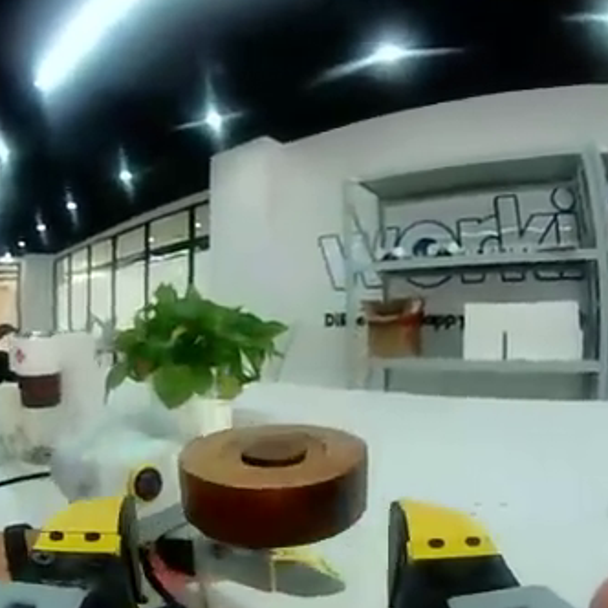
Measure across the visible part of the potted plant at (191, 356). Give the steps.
Real span ≈ 26.5 cm
Opposite edges: (132, 323), (244, 385)
Span in the image = √((244 − 132)² + (385 − 323)²) = 128 px
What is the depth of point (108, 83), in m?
2.40
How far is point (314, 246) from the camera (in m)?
3.16
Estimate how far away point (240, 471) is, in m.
0.13
